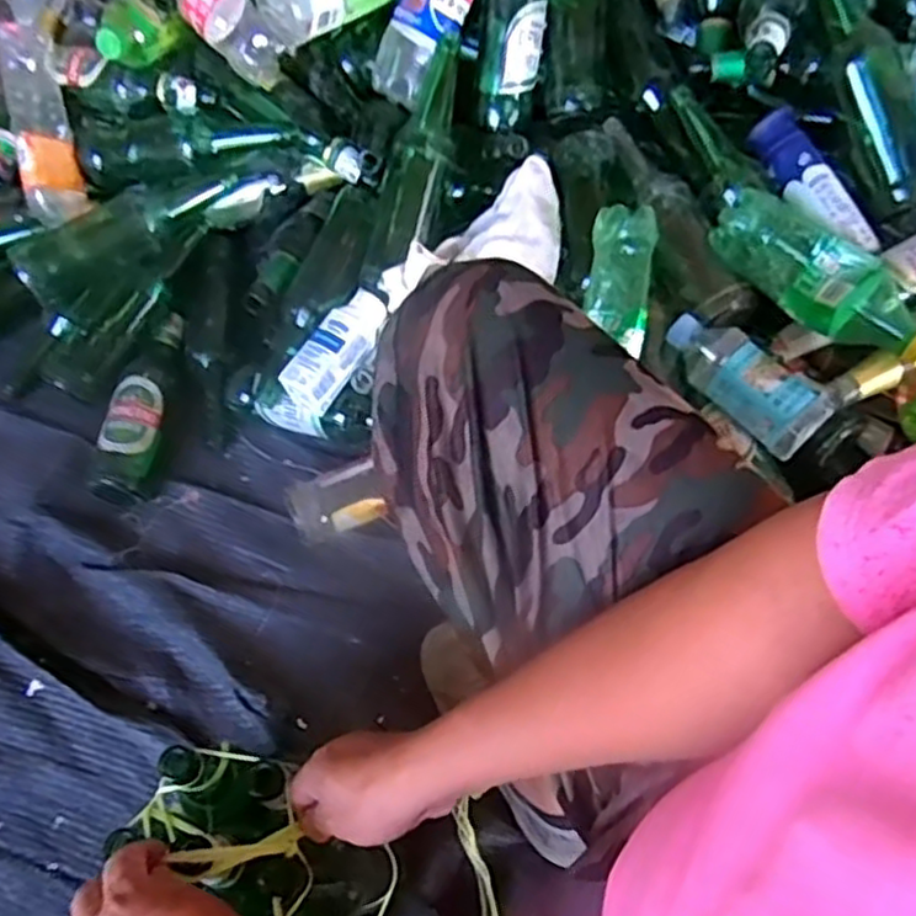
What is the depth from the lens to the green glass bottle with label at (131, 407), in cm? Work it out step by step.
Edges: (172, 311), (113, 502)
Real size across the line of sight ≈ 22.9 cm
Size in pixels = √((172 - 113)² + (502 - 311)²) = 200 px
Focal length ≈ 840 px
Distance = focal length × real size / size in pixels = 840 × 22.9 / 200 = 96.2 cm
